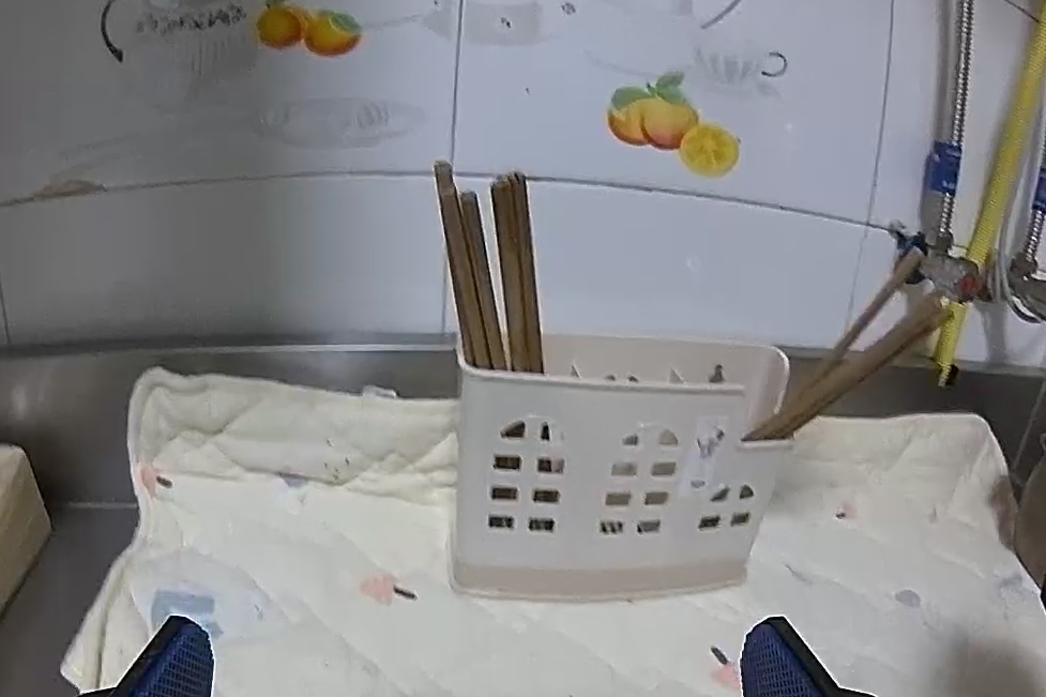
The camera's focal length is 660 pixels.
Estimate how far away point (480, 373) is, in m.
0.312
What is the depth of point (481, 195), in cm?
40.3
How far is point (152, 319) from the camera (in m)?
0.410
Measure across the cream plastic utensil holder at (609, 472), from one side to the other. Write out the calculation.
Actual size ≈ 15.3 cm
Opposite edges: (618, 597), (628, 338)
Size in pixels = sqrt((628 - 618)^2 + (597 - 338)^2) = 259 px
